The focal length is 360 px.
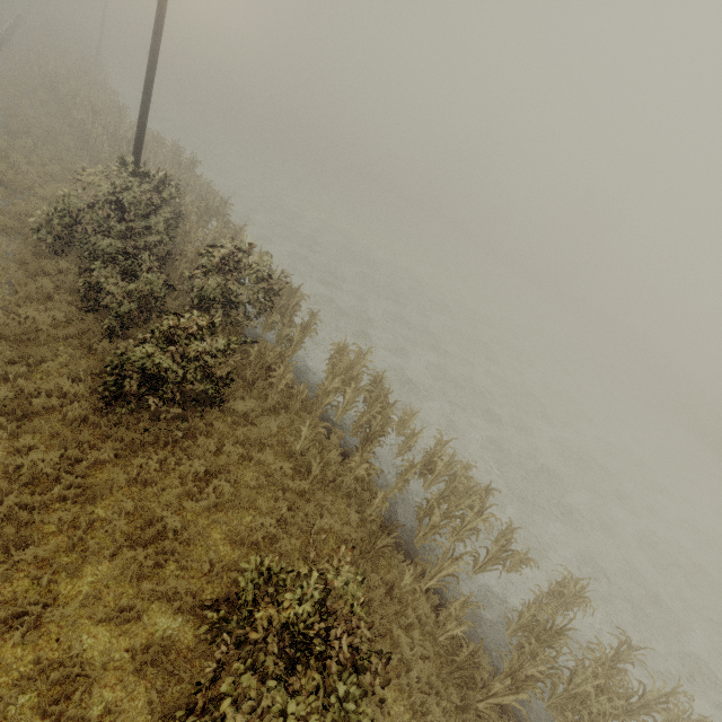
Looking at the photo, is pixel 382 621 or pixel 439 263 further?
pixel 439 263

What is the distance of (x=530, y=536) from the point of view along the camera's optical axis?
39.8ft

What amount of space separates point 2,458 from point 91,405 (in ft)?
5.99

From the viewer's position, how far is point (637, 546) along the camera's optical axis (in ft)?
47.8

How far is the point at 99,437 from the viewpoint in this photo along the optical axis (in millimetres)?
8047

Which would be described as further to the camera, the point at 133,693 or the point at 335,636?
the point at 133,693

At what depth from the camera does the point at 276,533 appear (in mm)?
7863

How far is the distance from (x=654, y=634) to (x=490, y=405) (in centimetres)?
987

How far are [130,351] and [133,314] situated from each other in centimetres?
307

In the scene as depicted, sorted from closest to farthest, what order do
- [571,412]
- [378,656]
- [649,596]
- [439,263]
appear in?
1. [378,656]
2. [649,596]
3. [571,412]
4. [439,263]

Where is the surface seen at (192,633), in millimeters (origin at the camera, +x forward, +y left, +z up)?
(6141, 2869, -4634)

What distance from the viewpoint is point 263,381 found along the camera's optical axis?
10875 mm

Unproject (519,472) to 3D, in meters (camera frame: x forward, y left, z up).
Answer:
(14.86, -6.52, -4.57)

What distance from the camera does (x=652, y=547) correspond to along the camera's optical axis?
1499 cm

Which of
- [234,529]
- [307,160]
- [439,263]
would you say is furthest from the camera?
[307,160]

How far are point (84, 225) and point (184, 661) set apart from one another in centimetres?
1224

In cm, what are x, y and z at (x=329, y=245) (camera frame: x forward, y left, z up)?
(2744, 236, 879)

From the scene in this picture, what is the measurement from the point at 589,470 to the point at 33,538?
67.4 feet

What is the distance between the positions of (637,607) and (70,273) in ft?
69.5

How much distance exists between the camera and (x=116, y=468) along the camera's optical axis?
7.05m

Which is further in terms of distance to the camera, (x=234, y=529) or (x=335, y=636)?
(x=234, y=529)

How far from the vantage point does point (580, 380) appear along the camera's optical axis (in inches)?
1156

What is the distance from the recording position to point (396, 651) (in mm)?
7035
